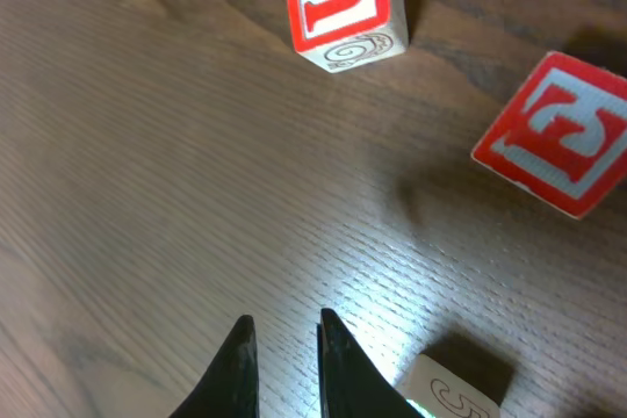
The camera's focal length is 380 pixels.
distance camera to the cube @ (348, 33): 10.9 centimeters
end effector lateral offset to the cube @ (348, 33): 2.0 centimeters right
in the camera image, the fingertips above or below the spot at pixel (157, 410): above
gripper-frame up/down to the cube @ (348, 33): 7.2 centimeters up
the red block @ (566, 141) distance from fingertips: 8.4 centimeters
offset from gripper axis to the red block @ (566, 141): 6.7 centimeters right, then 4.9 centimeters up
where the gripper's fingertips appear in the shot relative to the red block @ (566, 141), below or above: below
